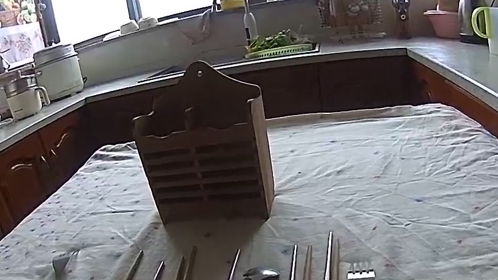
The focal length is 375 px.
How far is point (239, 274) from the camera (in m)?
0.355
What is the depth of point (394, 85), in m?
1.344
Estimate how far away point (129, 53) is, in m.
2.045
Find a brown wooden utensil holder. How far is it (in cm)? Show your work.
Position in the image: (208, 166)
Edge pixels: (191, 63), (211, 218)
Span in pixels = √((211 - 191)² + (218 - 63)²) = 156 px
Actual span ≈ 19.5 cm
Depth = focal length · actual span / span in pixels = 375 · 19.5 / 156 = 46.9 cm
